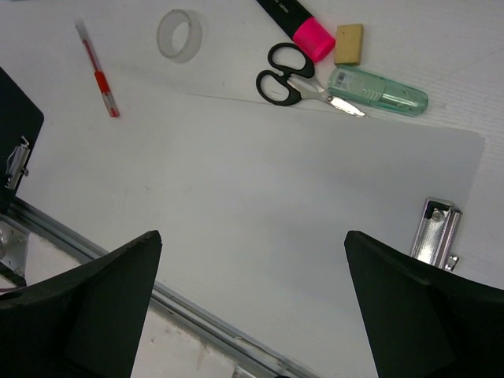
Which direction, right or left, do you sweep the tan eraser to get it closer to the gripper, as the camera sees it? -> Left.
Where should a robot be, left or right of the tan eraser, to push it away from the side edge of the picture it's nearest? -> Right.
